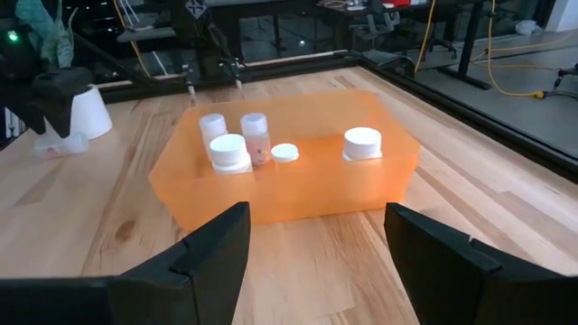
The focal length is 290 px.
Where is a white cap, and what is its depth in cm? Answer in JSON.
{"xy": [284, 152], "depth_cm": 28.5}
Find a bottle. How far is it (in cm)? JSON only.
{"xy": [254, 121], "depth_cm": 35.0}
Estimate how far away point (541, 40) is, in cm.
387.2
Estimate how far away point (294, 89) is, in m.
0.631
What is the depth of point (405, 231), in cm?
8.9
